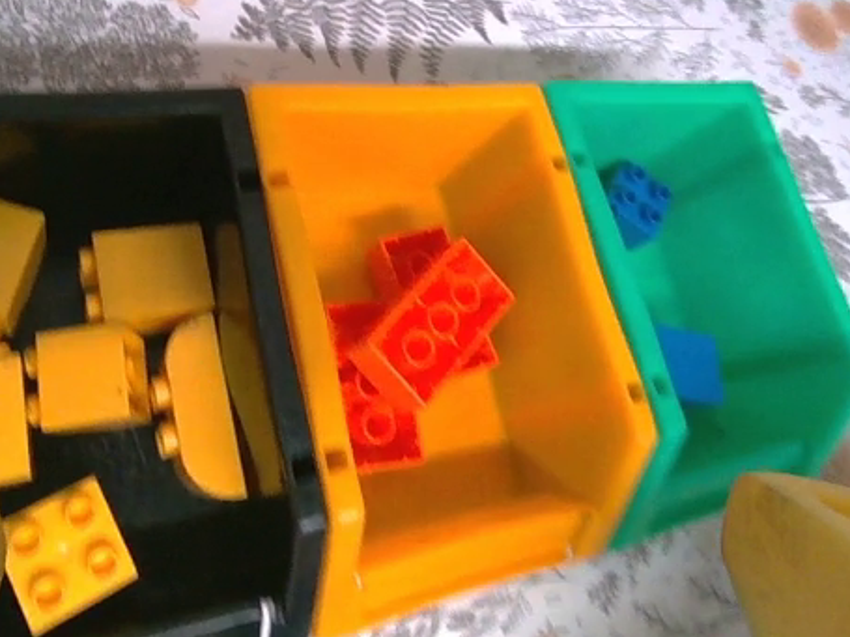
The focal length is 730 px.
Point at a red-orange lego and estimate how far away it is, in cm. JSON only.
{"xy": [443, 318], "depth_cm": 27.6}
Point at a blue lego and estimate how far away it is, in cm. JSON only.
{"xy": [692, 357], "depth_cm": 32.1}
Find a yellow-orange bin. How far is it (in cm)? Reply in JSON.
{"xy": [538, 441], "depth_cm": 29.6}
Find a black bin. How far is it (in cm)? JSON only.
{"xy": [223, 594], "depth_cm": 23.5}
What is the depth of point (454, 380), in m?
0.315
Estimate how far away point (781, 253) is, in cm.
32.0
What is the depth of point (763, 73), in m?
0.466
